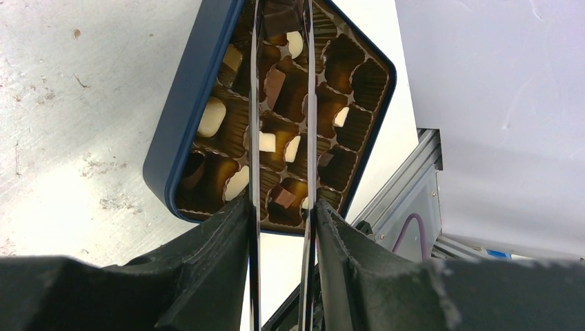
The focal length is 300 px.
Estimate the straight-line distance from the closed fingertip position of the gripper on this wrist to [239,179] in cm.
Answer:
9.9

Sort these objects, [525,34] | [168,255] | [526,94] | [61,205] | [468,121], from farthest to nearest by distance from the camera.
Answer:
[468,121]
[526,94]
[525,34]
[61,205]
[168,255]

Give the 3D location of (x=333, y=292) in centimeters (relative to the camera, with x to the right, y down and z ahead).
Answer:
(1.1, 3.2, 7.7)

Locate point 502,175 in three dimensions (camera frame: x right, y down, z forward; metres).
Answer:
(0.355, 0.010, 0.496)

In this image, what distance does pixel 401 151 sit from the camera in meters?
0.458

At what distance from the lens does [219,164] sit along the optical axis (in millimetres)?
233

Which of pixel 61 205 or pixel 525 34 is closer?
pixel 61 205

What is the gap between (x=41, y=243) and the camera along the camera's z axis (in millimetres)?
194

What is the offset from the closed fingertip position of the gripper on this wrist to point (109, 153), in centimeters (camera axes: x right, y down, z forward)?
(-12.1, -2.8, 5.6)

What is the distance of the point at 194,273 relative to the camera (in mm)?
67

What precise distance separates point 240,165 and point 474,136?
1.367 ft

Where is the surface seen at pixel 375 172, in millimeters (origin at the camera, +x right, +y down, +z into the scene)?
(121, 4, 426)

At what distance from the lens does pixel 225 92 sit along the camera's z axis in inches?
9.08

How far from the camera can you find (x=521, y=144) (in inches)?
17.45

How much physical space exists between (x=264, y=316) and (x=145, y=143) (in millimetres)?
253

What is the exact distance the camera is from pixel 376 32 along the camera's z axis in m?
0.345

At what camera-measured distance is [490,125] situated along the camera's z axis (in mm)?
451

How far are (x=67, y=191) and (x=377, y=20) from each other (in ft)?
1.123

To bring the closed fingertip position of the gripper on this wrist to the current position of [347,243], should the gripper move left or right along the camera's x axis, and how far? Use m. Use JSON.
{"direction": "right", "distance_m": 0.021}

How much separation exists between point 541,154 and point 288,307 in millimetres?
428

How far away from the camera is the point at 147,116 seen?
215 millimetres

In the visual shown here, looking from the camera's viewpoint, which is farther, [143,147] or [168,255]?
[143,147]

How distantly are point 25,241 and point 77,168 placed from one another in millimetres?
55

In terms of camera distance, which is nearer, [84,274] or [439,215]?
[84,274]

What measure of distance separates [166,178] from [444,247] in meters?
0.657

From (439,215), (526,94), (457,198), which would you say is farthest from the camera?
(439,215)

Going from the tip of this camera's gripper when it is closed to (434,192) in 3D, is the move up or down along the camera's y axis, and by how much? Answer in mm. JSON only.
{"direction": "down", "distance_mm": 29}
